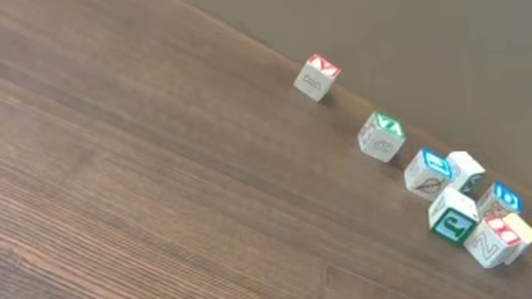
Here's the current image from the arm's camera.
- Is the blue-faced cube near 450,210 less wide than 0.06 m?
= Yes.
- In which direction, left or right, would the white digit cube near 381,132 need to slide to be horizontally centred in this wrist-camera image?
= left
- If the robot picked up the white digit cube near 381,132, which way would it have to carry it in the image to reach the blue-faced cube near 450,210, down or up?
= down
